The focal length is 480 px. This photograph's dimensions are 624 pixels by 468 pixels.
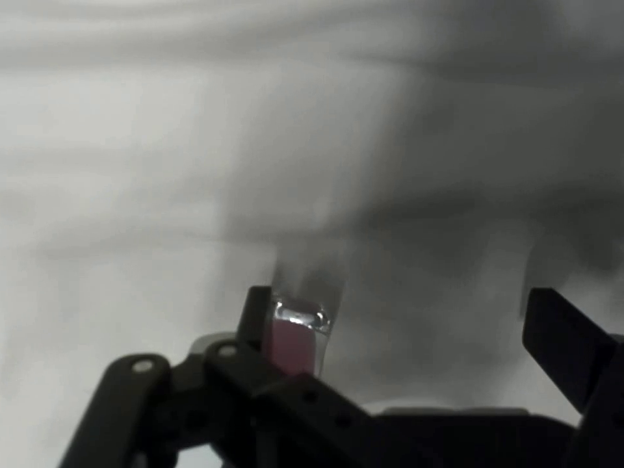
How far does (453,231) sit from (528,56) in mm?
60

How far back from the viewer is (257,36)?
152 mm

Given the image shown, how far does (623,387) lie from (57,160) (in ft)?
0.619

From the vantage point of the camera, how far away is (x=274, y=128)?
0.535ft

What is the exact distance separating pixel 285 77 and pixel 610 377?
122 millimetres

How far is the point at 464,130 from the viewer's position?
0.154m

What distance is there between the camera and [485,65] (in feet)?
0.479

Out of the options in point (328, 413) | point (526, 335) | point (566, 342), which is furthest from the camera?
point (526, 335)

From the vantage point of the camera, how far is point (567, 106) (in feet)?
0.483

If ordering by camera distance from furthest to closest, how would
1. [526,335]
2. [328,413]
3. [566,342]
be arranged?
1. [526,335]
2. [566,342]
3. [328,413]

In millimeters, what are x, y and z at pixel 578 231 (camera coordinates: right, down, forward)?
(90, -1, 162)

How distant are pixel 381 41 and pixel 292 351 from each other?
11.3 cm

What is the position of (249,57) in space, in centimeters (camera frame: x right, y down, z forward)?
(-2.0, -5.7, 15.5)

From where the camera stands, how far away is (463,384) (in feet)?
0.626

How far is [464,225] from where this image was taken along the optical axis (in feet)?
0.546

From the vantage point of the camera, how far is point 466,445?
87 millimetres

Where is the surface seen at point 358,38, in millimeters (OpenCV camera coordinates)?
(14, -61, 148)

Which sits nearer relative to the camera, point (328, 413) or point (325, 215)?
point (328, 413)

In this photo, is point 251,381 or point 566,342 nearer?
point 251,381

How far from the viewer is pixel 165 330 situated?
0.203m

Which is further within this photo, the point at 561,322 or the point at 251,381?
the point at 561,322

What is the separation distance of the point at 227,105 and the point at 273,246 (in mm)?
54

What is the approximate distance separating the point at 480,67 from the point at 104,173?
5.38 inches
